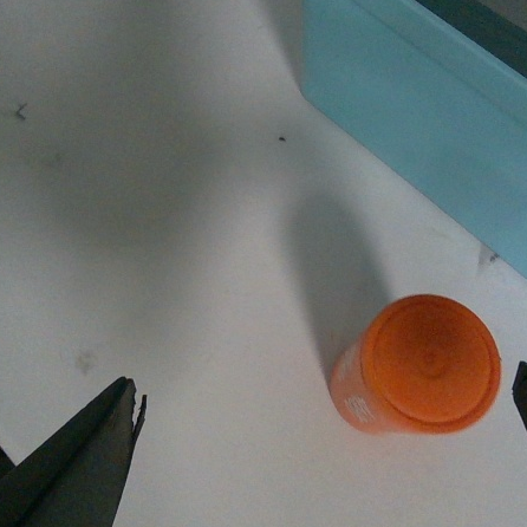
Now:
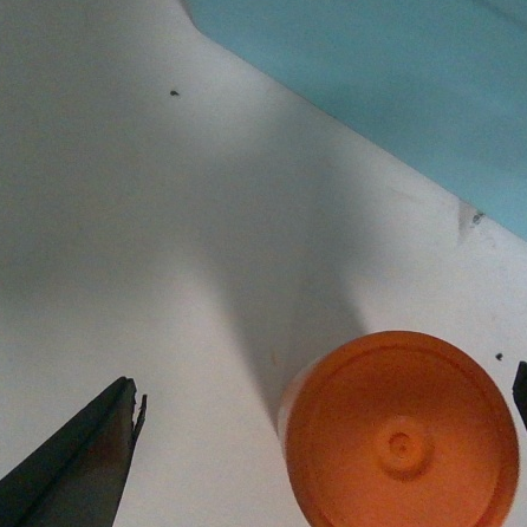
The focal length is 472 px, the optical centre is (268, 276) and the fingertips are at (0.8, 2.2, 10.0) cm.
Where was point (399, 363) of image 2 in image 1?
[436, 315]
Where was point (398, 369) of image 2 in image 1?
[435, 318]
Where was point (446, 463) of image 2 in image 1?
[456, 375]
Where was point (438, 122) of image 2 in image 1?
[474, 185]
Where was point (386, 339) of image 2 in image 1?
[429, 300]
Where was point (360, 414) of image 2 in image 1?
[409, 339]
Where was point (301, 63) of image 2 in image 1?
[380, 132]
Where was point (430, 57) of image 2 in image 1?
[475, 142]
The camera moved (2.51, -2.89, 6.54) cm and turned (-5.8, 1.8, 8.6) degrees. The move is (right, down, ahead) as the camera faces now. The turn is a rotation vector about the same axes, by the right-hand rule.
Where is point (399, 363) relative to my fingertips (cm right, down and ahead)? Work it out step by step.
Match in image 1: (436, 315)
Lens distortion: small
Corrected for the turn = (436, 315) rotated by (5.8, -1.8, -8.6) degrees = (420, 243)
Disparity in y = 243 - 363 = -120 px
Pixels from centre = 243 - 276 = -33 px
Depth = (focal length * move down - pixels from centre * move ahead) / disparity = (472 * (-2.89) - (-33) * 6.54) / (-120) = (-1364.08 - (-215.82)) / (-120) = -1148.26 / (-120) = 9.6 cm
Right of the camera = (x - centre x) * depth / focal length = (399 - 268) * 9.6 / 472 = 2.7 cm
Down from the camera = (y - centre y) * depth / focal length = (363 - 276) * 9.6 / 472 = 1.8 cm
From the fingertips = (right, down, depth) - fingertips = (2.7, 1.8, 9.6) - (0.8, 2.2, 10.0) = (1.9, -0.4, -0.4) cm
Would the fingertips close on that exact spot? yes
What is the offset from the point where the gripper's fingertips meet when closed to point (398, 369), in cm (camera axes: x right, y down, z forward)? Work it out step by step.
Match in image 1: (435, 318)
Lens distortion: small
Corrected for the turn = (435, 318) rotated by (5.8, -1.8, -8.6) degrees = (419, 246)
Disparity in y = 246 - 369 = -123 px
Pixels from centre = 246 - 276 = -30 px
Depth = (focal length * move down - pixels from centre * move ahead) / disparity = (472 * (-2.89) - (-30) * 6.54) / (-123) = (-1364.08 - (-196.2)) / (-123) = -1167.88 / (-123) = 9.5 cm
Right of the camera = (x - centre x) * depth / focal length = (398 - 268) * 9.5 / 472 = 2.6 cm
Down from the camera = (y - centre y) * depth / focal length = (369 - 276) * 9.5 / 472 = 1.9 cm
From the fingertips = (right, down, depth) - fingertips = (2.6, 1.9, 9.5) - (0.8, 2.2, 10.0) = (1.8, -0.3, -0.5) cm
Would the fingertips close on that exact spot? yes
